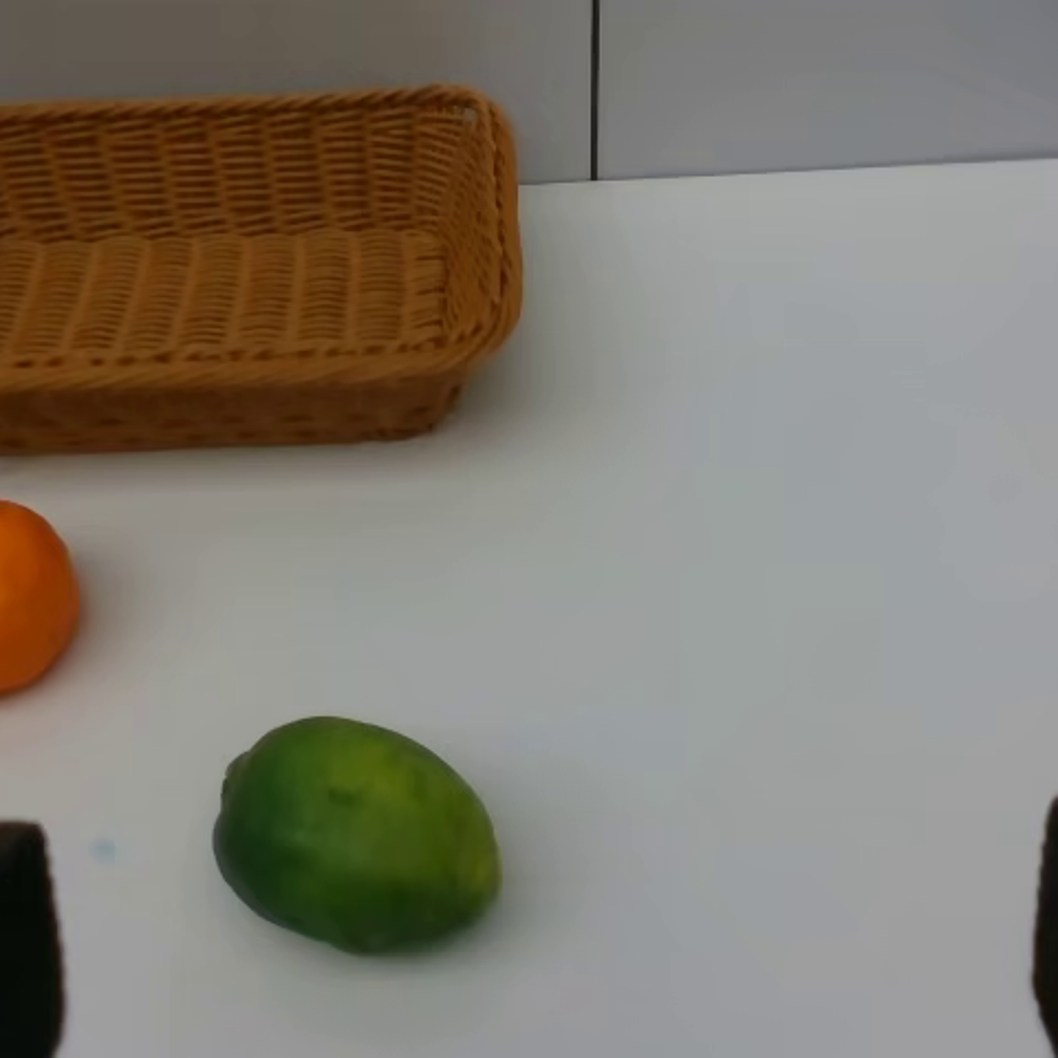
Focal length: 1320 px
> Would you mind estimating how wide the green fruit is? Give it in millimeters.
around 84 mm
> Find the distance between the whole tan basket and the camera. Give it in millimeters.
around 635 mm
